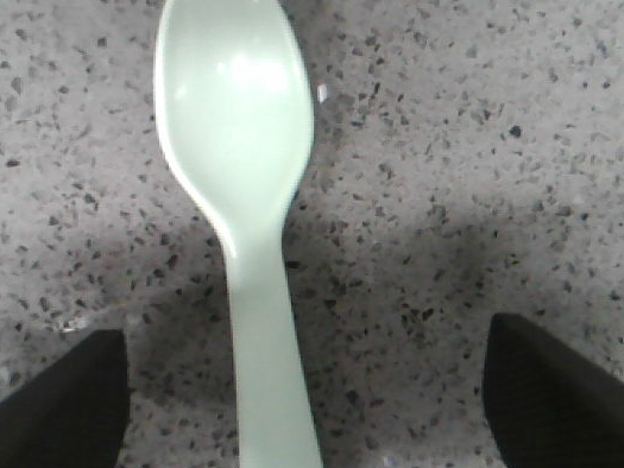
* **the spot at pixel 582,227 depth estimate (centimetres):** 14.3
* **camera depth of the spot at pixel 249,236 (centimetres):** 12.6
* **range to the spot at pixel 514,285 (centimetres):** 14.2
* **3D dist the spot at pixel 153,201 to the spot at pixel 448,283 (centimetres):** 7.1
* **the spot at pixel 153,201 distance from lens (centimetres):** 13.3
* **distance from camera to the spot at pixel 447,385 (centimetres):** 14.2
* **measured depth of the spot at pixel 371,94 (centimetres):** 13.6
